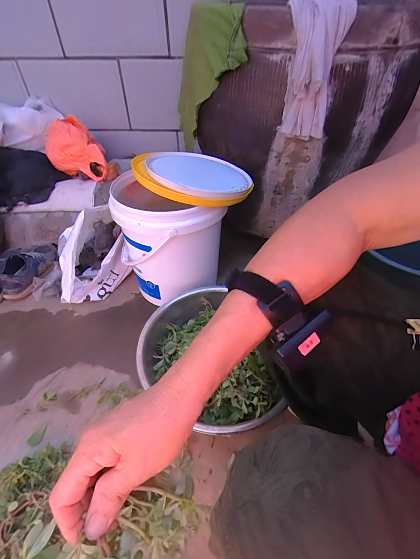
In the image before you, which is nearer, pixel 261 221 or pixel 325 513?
pixel 325 513

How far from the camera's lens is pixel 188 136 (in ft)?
2.900

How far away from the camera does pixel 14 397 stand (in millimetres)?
674

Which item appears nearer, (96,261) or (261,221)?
(96,261)

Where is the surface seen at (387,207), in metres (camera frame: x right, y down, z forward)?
(0.150, -0.061, 0.241)

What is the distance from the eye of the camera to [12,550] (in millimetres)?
425

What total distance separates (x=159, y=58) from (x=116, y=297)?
3.098 ft

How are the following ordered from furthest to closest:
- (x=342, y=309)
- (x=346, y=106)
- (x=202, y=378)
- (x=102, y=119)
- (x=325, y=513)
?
(x=102, y=119) → (x=346, y=106) → (x=342, y=309) → (x=202, y=378) → (x=325, y=513)

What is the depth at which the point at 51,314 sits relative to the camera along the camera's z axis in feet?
2.768

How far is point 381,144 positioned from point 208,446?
2.887ft

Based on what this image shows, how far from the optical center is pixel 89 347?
2.501 ft

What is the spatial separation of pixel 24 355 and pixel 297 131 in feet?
2.902

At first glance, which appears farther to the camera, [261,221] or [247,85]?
[261,221]

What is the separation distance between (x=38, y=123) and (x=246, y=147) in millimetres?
975

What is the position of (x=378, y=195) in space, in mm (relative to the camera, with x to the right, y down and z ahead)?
(146, -73, 248)

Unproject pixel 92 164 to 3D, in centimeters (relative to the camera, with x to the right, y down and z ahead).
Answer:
(-45.8, -45.1, 111.4)

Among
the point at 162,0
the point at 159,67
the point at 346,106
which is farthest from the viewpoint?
the point at 159,67

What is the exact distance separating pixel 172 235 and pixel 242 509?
21.42 inches

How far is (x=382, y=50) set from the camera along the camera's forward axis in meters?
0.589

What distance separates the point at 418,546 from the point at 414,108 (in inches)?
51.42

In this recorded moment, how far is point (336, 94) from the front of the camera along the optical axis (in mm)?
617

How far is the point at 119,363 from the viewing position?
2.399ft

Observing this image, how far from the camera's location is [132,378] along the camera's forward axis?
0.699 m
